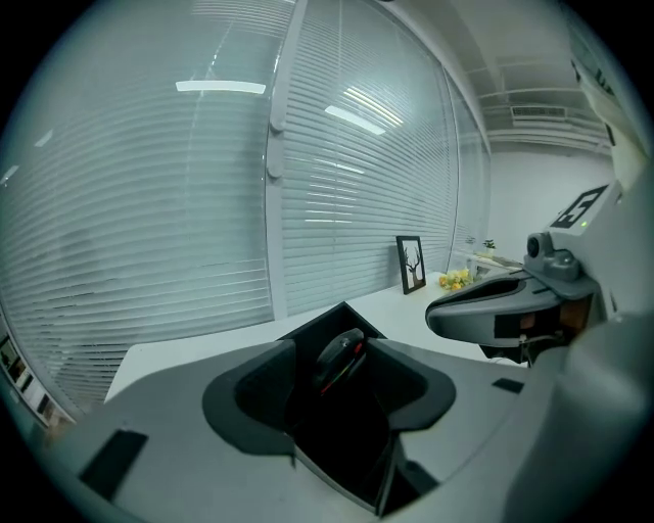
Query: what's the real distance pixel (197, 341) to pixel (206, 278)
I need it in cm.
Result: Approximately 15 centimetres.
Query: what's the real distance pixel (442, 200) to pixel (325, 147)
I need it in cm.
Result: Approximately 77 centimetres.
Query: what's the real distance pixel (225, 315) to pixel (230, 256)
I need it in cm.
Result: Approximately 14 centimetres.
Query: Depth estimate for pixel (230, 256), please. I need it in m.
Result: Approximately 0.29 metres.
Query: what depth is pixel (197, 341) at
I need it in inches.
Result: Approximately 10 inches.
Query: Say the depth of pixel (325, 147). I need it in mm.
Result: Approximately 335 millimetres.
